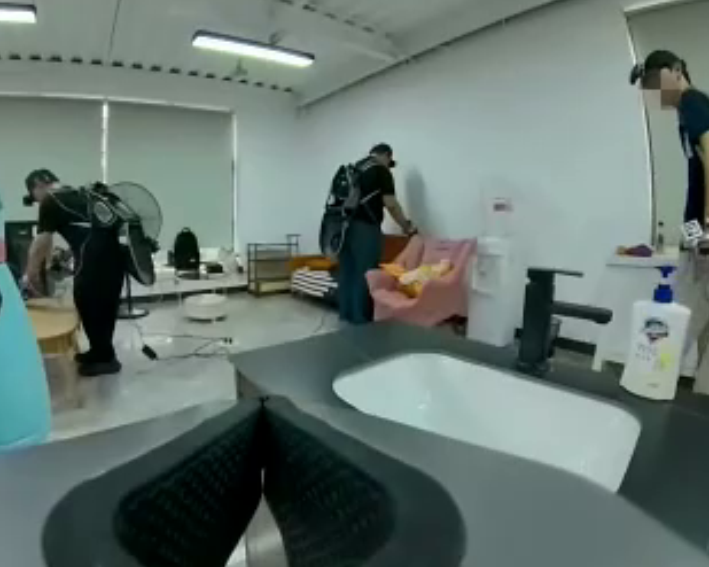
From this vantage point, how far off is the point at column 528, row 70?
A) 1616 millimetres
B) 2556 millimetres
B
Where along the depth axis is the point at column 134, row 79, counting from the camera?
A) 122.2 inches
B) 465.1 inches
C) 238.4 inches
A
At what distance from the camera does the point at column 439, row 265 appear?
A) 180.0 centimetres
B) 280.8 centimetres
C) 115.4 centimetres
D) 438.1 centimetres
B
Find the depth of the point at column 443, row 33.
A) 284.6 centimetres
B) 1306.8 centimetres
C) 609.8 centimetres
A
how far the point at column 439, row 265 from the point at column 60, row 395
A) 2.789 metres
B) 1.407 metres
A
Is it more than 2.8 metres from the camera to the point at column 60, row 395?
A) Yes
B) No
B
